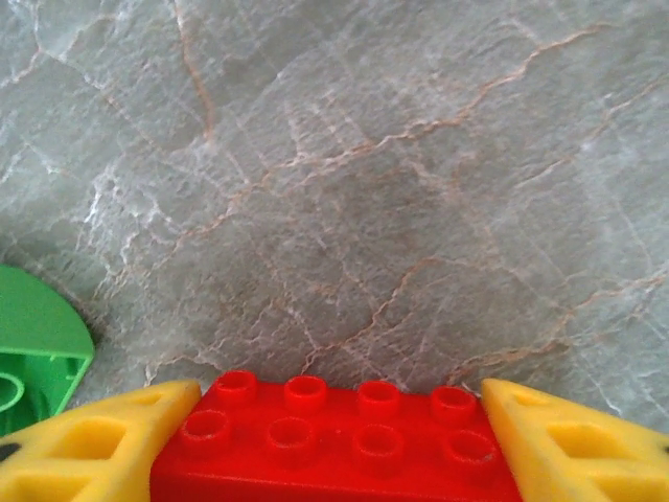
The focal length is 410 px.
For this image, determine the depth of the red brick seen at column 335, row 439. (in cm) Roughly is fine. 8 cm
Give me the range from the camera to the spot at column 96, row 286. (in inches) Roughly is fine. 4 in
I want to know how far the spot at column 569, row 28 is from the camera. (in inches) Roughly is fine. 3 in
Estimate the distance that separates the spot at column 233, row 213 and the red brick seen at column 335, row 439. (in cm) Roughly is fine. 5 cm
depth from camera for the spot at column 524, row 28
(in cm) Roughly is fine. 8 cm
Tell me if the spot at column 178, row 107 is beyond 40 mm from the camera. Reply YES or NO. YES
